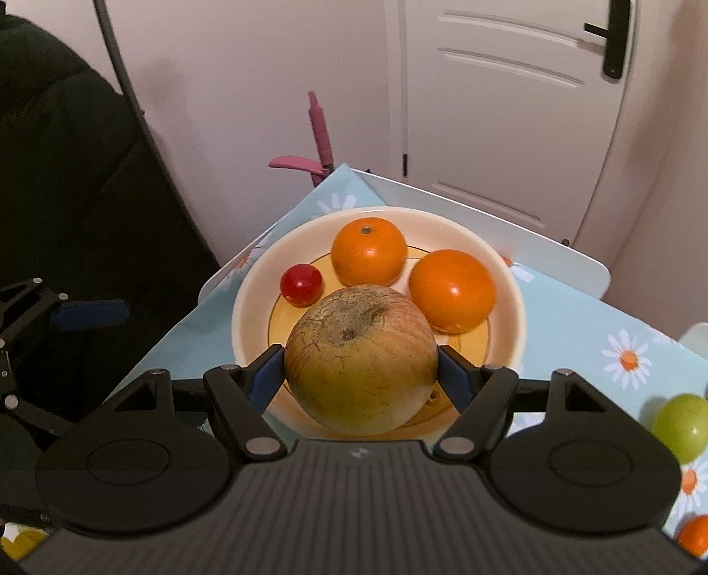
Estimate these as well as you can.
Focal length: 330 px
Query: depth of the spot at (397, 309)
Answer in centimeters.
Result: 12.7 centimeters
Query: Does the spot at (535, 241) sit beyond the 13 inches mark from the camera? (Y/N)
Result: N
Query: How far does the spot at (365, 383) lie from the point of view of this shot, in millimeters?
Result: 110 millimeters
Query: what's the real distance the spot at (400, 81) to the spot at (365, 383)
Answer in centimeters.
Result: 122.8 centimeters
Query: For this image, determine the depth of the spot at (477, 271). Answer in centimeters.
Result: 20.8 centimeters
